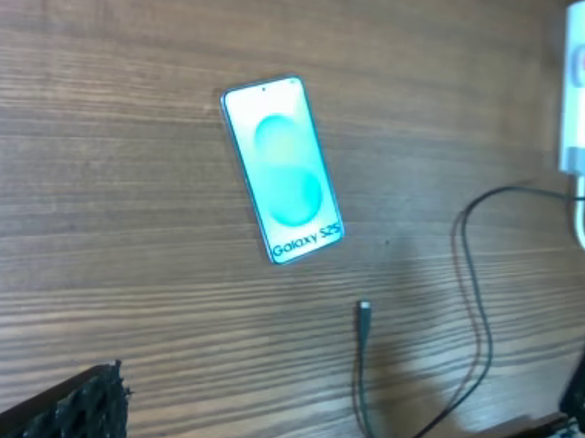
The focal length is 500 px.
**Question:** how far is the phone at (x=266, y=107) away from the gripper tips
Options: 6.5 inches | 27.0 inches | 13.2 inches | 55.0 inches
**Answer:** 13.2 inches

